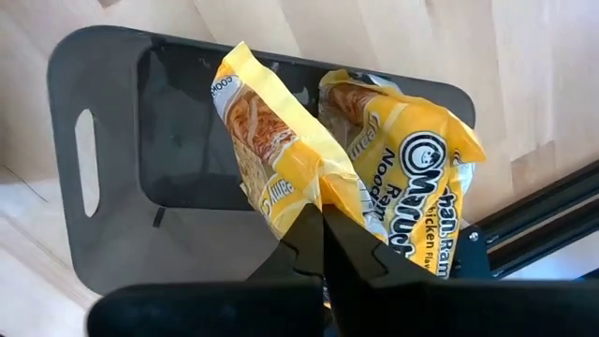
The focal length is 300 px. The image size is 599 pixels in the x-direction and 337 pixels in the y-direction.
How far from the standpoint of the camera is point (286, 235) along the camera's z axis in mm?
79

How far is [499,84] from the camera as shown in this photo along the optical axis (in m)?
0.248

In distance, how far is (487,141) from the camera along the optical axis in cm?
27.1

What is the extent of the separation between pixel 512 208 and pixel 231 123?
31.3 cm

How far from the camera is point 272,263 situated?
0.213ft

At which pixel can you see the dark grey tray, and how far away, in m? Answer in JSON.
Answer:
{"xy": [111, 111], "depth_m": 0.198}

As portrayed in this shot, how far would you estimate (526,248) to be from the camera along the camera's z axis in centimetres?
32.4

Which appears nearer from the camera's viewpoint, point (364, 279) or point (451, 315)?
point (451, 315)

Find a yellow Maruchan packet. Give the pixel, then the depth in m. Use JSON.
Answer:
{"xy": [267, 131], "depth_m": 0.115}

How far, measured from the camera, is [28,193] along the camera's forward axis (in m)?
0.210

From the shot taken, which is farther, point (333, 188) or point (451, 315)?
point (333, 188)

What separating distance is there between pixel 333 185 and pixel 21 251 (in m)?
0.259

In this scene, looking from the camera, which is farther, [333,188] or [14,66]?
[14,66]

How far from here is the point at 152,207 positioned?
0.233 m

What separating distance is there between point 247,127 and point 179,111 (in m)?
0.107

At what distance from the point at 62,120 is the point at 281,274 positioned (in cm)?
20.6

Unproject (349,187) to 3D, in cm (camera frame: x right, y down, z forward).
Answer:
(1.8, 0.7, 10.5)

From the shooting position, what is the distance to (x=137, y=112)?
0.660ft

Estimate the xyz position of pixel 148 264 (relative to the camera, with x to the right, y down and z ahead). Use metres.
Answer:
(-0.125, 0.081, 0.255)
